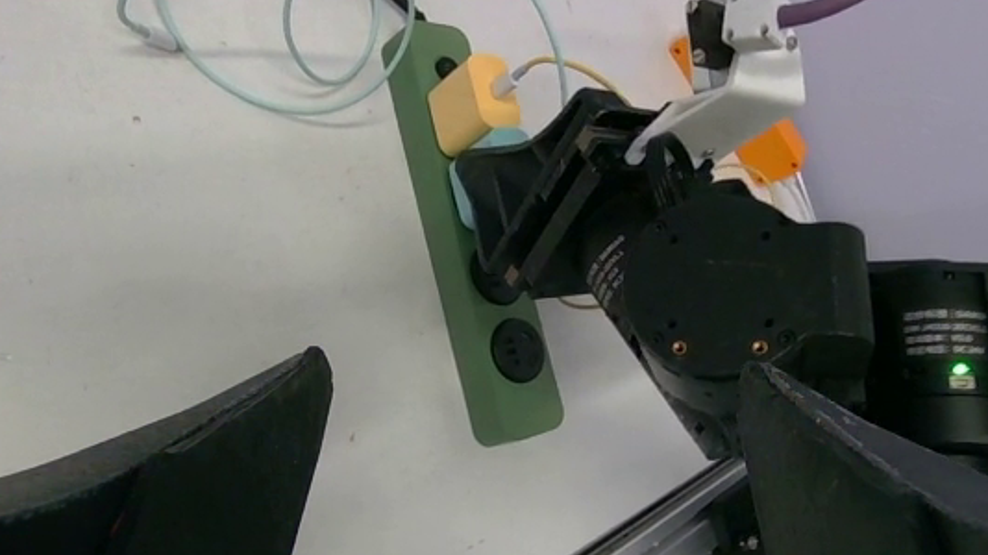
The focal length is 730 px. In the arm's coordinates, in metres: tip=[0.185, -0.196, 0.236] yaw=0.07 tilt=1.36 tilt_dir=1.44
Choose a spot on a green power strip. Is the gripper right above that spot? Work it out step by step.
Green power strip: at (509, 411)
Spot straight below the gripper: (186, 477)
Error right in the picture ≈ 0.147 m
Error up in the picture ≈ 0.048 m
Picture right, in the arm's axes = (cos(yaw), sin(yaw)) = (cos(0.07), sin(0.07)) = (0.998, 0.070)
Picture up, in the arm's axes = (-sin(yaw), cos(yaw)) = (-0.070, 0.998)
Move = error right · picture right + error up · picture up = 0.147 · (0.998, 0.070) + 0.048 · (-0.070, 0.998) = (0.143, 0.058) m
Target = tip + move = (0.185, -0.196) + (0.143, 0.058) = (0.328, -0.138) m
Distance to move = √(0.143² + 0.058²) = 0.154 m
Lined up (within 0.02 m)? 0.154 ≥ 0.02, so no
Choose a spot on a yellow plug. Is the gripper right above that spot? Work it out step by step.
Yellow plug: at (467, 108)
Spot straight below the gripper: (186, 477)
Error right in the picture ≈ 0.081 m
Error up in the picture ≈ 0.192 m
Picture right, in the arm's axes = (cos(yaw), sin(yaw)) = (cos(0.07), sin(0.07)) = (0.998, 0.070)
Picture up, in the arm's axes = (-sin(yaw), cos(yaw)) = (-0.070, 0.998)
Move = error right · picture right + error up · picture up = 0.081 · (0.998, 0.070) + 0.192 · (-0.070, 0.998) = (0.067, 0.197) m
Target = tip + move = (0.185, -0.196) + (0.067, 0.197) = (0.252, 0.001) m
Distance to move = √(0.067² + 0.197²) = 0.208 m
Lined up (within 0.02 m)? 0.208 ≥ 0.02, so no
